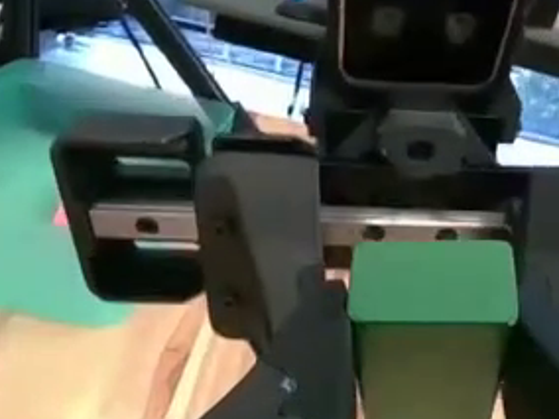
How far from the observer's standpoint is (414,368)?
0.091 metres

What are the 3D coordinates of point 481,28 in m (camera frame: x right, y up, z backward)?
(0.053, 0.047, -0.160)

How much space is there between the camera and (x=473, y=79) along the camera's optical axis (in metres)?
0.173

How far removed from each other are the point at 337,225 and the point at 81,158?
2.58 inches

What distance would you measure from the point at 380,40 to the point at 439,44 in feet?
0.052

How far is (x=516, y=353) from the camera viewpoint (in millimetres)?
85

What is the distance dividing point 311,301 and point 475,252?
25 mm

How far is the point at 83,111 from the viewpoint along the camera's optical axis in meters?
0.603

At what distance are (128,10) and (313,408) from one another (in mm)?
548

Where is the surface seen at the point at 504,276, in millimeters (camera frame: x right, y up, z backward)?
(32, -9, -86)

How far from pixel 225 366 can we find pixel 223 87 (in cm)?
30.0

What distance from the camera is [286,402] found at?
0.221 ft

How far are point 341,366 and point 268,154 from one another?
0.087 meters

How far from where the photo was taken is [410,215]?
6.63 inches

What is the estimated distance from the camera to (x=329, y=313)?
0.090 metres

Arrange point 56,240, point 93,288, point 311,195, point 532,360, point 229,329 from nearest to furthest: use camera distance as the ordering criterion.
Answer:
1. point 532,360
2. point 311,195
3. point 229,329
4. point 93,288
5. point 56,240

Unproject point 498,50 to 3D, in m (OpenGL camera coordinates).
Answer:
(0.059, 0.043, -0.164)

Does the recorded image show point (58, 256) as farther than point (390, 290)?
Yes

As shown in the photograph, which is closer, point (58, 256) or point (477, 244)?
point (477, 244)

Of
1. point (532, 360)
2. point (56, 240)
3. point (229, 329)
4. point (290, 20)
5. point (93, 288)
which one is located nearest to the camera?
point (532, 360)

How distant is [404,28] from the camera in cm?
16.3

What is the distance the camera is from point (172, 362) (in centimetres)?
38.2

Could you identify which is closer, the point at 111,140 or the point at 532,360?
the point at 532,360
